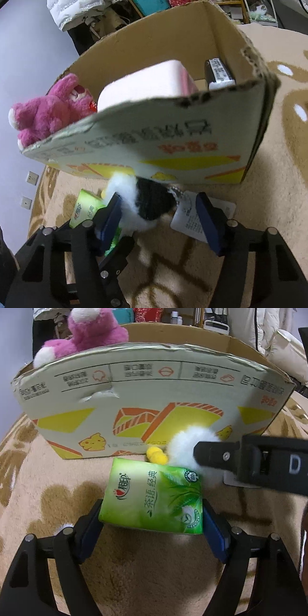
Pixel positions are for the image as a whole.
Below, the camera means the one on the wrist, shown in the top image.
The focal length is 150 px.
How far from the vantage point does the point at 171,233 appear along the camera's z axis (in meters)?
0.120

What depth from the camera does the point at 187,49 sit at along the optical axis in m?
0.133

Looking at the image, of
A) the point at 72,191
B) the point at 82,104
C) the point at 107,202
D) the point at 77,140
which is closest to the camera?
the point at 77,140

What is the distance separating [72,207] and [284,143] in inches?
11.31

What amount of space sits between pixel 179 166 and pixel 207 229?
0.044m

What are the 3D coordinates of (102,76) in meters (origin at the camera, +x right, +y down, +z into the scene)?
(-0.078, -0.117, 0.187)

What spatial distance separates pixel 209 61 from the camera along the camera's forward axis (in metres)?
0.113

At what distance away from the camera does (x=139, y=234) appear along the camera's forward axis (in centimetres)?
13.3

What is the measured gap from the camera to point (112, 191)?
119mm

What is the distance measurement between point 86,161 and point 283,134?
179 millimetres

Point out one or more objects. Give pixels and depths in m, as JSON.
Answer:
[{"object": "paper tag", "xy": [186, 218], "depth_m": 0.120}, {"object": "open box", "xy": [184, 147], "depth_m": 0.058}, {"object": "pink plush bear", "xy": [49, 111], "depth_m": 0.111}, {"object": "pale pink block", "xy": [149, 81], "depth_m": 0.060}]

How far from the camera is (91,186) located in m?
0.195

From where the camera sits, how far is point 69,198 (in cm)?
20.9

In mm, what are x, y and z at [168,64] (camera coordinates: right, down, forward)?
(6, -41, 57)

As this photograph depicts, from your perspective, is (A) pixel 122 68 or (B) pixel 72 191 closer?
(A) pixel 122 68

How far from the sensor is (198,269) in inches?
3.62

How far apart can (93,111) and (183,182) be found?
0.132 metres

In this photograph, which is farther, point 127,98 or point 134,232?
point 134,232
